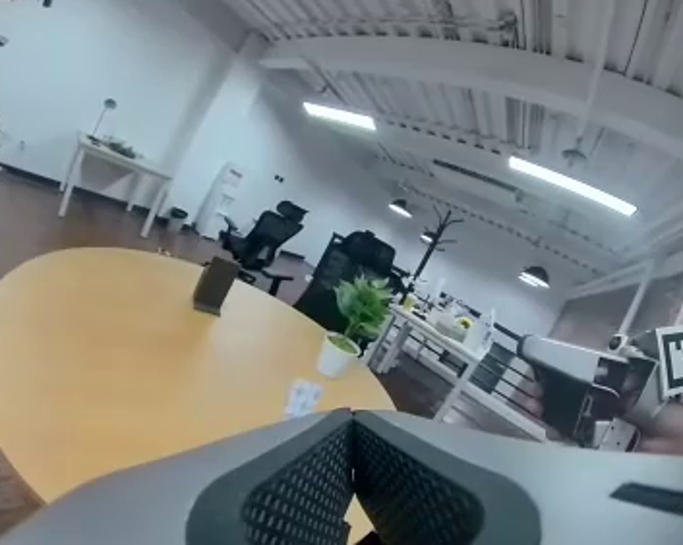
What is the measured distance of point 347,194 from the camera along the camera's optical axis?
228.10 inches

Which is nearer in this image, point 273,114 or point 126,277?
point 126,277

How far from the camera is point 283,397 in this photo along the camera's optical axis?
617 mm

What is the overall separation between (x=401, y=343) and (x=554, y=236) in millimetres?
3754

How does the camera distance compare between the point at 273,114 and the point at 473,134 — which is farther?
the point at 273,114

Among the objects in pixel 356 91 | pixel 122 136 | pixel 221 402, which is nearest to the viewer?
pixel 221 402

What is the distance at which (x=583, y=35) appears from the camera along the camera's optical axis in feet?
4.103

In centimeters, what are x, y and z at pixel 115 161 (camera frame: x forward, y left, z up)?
(233.9, 222.0, 106.0)

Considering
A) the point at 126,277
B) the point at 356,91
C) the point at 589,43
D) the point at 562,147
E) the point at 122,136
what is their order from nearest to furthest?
the point at 126,277 → the point at 589,43 → the point at 562,147 → the point at 122,136 → the point at 356,91

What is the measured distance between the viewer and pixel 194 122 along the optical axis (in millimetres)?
3529

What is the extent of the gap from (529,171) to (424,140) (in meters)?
2.131

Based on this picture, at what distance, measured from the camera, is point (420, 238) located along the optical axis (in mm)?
5314

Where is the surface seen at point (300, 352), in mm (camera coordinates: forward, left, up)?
(854, 122, -240)

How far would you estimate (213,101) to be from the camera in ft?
11.082

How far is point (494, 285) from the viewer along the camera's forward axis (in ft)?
16.795

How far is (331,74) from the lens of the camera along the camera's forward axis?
3648 millimetres

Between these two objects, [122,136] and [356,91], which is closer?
[122,136]

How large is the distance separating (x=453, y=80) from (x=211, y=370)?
2689mm

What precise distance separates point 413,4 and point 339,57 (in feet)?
3.423

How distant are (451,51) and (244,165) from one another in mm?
3597

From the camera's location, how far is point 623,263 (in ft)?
11.717

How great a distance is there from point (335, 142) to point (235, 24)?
297.8cm

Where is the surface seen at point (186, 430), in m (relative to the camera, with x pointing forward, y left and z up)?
(0.407, 0.246, -0.252)
